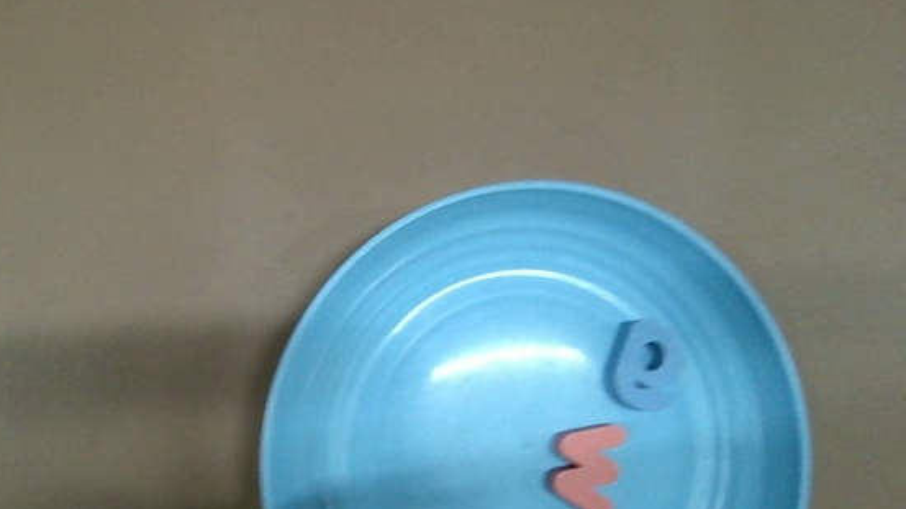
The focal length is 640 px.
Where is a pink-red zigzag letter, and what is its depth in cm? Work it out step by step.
Pixel: (575, 481)
Edge pixels: (578, 506), (591, 428)
Span in the image = √((591 - 578)² + (506 - 428)²) = 79 px
Actual span ≈ 3.0 cm
Distance from the camera = focal length × actual span / span in the image = 640 × 3.0 / 79 = 24.3 cm
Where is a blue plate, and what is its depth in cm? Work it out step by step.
Pixel: (525, 316)
Edge pixels: (263, 488), (798, 385)
Span in the image = √((798 - 263)² + (488 - 385)²) = 545 px
Actual span ≈ 19.5 cm
Distance from the camera = focal length × actual span / span in the image = 640 × 19.5 / 545 = 22.9 cm
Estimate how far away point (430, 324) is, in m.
0.241
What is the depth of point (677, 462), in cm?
24.6
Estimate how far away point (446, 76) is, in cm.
25.1
